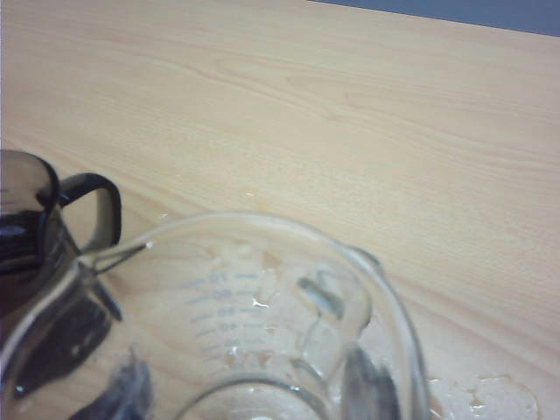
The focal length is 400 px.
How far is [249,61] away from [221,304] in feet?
0.77

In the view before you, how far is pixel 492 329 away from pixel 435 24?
0.35 m

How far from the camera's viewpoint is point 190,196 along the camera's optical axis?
0.673 feet

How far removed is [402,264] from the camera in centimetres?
17.2

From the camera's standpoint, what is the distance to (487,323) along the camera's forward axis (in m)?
0.15

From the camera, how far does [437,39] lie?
1.198ft

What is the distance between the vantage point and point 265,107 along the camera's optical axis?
0.900 ft

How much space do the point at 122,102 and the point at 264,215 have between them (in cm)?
15.5

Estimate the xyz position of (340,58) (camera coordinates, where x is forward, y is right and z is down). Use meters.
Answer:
(0.336, 0.047, -0.127)

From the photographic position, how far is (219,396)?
13.6 cm

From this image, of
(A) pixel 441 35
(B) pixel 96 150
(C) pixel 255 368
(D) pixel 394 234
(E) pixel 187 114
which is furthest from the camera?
(A) pixel 441 35

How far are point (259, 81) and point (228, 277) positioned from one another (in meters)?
0.18

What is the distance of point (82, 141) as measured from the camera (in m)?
0.24

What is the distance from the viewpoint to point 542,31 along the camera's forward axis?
37.9 cm

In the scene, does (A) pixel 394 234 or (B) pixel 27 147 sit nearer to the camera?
(A) pixel 394 234

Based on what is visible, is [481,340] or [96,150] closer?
[481,340]

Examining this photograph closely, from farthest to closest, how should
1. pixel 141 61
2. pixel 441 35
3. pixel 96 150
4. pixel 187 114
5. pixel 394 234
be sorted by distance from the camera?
1. pixel 441 35
2. pixel 141 61
3. pixel 187 114
4. pixel 96 150
5. pixel 394 234

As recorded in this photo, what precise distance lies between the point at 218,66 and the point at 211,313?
229 millimetres

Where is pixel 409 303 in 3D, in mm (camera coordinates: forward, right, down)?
(158, 49, 37)

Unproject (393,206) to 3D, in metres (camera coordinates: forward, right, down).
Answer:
(0.199, 0.054, -0.001)

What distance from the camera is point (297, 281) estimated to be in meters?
0.17

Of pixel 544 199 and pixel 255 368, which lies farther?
pixel 544 199

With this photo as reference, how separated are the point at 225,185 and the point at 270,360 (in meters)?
0.10
